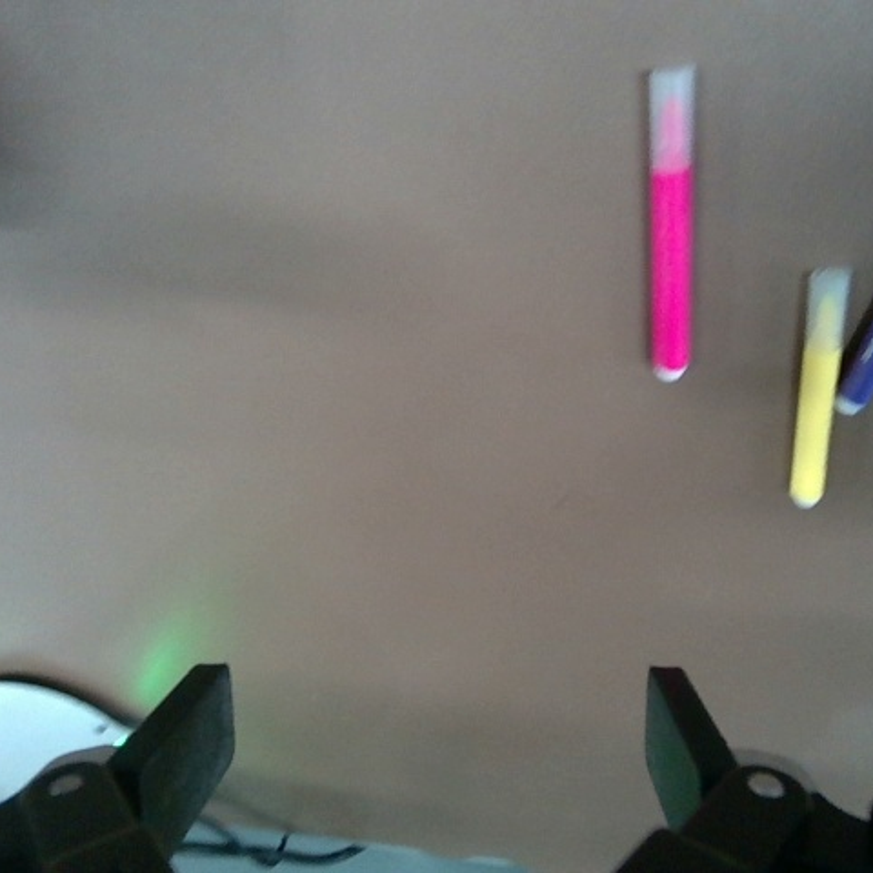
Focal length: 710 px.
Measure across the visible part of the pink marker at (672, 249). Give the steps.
Actual size ~ 13.0 cm
Endpoints: (672, 70), (672, 381)
Apparent size = 381 - 70 = 311 px
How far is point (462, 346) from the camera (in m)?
0.340
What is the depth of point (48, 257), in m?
0.326
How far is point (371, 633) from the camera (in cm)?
48.7
